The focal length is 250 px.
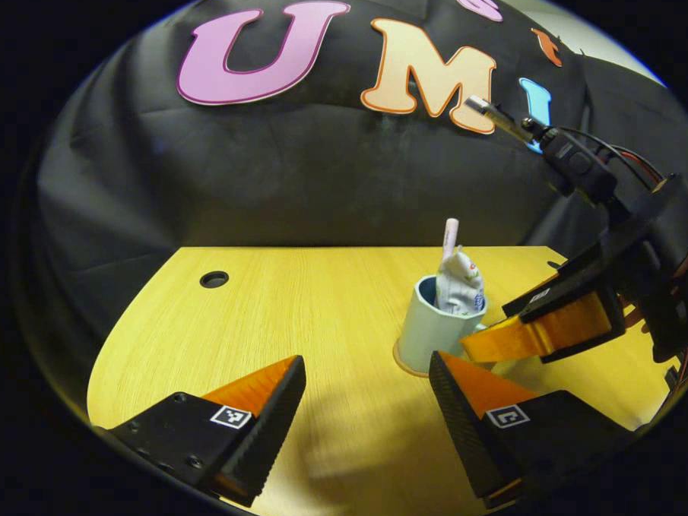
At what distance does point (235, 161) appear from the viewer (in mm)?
384

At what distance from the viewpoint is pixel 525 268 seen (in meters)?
0.487

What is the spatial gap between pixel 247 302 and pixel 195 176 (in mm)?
292

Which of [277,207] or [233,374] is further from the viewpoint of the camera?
[277,207]

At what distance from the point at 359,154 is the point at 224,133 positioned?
262 millimetres

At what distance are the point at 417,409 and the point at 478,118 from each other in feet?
2.083

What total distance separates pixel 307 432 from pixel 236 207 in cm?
43.2

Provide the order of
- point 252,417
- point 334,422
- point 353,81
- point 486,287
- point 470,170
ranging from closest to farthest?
point 252,417
point 334,422
point 353,81
point 486,287
point 470,170

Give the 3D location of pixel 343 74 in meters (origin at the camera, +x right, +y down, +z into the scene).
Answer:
(-0.015, -0.383, 0.324)

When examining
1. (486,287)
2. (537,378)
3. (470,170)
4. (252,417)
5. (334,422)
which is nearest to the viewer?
(252,417)

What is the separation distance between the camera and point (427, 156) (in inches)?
17.66

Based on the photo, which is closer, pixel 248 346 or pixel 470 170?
pixel 248 346

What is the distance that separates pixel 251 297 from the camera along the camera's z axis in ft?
1.107

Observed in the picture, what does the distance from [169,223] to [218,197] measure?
13.5 centimetres

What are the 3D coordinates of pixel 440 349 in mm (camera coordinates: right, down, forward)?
(91, 101, 207)

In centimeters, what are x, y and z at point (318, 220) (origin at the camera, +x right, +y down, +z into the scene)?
(-5.3, -8.5, 48.6)

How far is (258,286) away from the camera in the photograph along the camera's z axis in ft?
1.199

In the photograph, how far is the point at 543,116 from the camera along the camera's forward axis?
1.380ft

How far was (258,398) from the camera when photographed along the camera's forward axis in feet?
0.294

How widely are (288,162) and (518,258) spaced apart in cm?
62.8

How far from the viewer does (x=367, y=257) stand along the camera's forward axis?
49.4cm

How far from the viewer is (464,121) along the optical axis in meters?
0.414

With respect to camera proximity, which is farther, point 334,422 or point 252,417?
point 334,422
